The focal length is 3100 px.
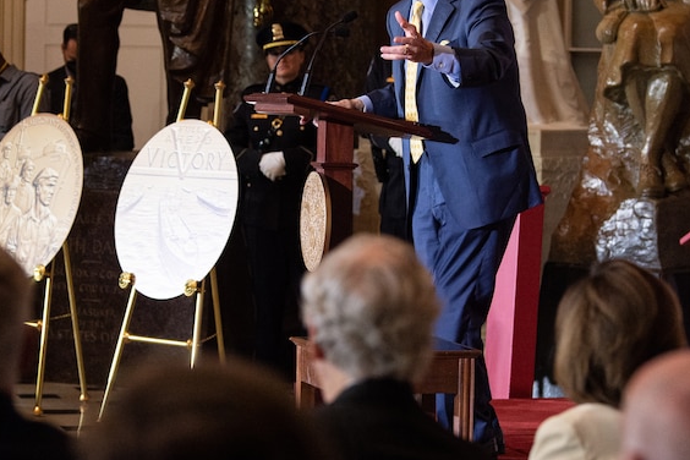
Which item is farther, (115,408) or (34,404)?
(34,404)

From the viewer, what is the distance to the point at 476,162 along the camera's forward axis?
7897mm

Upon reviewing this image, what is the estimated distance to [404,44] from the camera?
7.16 m

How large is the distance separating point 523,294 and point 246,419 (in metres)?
9.17

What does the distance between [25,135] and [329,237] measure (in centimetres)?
402

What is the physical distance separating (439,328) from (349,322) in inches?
172

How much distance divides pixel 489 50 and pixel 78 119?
6.33 meters

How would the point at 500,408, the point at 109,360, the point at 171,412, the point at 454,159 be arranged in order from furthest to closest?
1. the point at 109,360
2. the point at 500,408
3. the point at 454,159
4. the point at 171,412

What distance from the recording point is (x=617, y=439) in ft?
13.3

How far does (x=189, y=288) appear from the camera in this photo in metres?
10.4

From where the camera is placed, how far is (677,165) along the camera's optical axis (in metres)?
14.3

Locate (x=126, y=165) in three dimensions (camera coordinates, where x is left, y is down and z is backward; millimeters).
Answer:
(922, -271, -13069)

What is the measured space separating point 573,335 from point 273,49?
8.32m

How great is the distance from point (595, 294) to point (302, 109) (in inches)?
123

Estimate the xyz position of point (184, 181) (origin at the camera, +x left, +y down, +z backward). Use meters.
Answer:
(0.56, -0.17, -10.75)

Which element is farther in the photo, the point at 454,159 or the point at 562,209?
the point at 562,209

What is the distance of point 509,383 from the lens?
11.1 meters

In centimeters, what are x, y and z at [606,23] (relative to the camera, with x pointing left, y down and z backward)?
(-121, -95, -1436)

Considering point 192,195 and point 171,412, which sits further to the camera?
point 192,195

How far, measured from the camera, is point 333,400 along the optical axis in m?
3.83

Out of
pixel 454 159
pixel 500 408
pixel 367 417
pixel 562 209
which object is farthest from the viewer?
pixel 562 209

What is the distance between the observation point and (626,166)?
47.6 ft

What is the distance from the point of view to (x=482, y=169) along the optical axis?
7.89 meters
